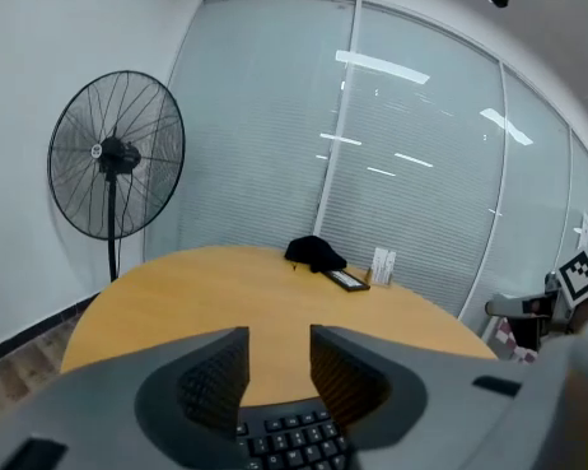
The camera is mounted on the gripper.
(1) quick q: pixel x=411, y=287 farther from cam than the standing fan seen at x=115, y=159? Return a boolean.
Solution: True
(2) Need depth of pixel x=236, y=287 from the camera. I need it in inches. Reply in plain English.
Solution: Roughly 17.9 inches from the viewpoint.
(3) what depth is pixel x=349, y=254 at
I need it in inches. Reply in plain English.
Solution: About 39.4 inches from the camera.
